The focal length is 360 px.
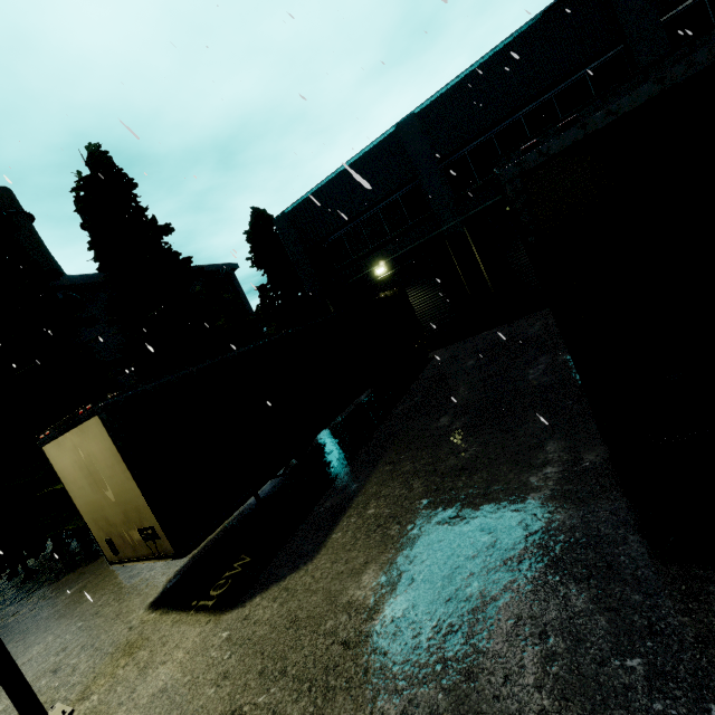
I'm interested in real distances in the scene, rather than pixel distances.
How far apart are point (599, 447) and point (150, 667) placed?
689 centimetres

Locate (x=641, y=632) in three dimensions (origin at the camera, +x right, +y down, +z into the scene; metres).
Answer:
(2.13, 2.07, 2.68)

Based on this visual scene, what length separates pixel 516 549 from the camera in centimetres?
396

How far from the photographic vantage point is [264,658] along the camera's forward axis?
4129 millimetres

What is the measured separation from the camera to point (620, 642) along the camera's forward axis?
2684 millimetres

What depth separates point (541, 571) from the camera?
140 inches

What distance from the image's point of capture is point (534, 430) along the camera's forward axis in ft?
20.3

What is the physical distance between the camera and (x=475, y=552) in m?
4.18

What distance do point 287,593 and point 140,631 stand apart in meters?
2.96

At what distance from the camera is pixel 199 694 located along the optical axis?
407 cm

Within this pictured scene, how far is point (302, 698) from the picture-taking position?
3.44 meters

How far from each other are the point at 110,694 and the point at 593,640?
5958 mm

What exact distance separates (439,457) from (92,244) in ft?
49.9

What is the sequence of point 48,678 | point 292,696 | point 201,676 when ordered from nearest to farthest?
point 292,696 → point 201,676 → point 48,678

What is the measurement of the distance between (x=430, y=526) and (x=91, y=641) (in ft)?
21.1

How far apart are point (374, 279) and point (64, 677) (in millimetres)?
16719

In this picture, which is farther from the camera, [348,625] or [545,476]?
[545,476]

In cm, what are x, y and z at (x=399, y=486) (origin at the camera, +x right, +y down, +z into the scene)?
(76, 235, 651)

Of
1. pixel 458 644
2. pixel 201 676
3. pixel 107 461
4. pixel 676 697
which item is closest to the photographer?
pixel 676 697

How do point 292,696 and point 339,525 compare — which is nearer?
point 292,696

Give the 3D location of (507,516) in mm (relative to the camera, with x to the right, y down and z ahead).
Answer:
(1891, 2004, 4500)

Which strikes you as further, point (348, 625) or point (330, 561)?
point (330, 561)

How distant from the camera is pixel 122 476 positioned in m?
5.13
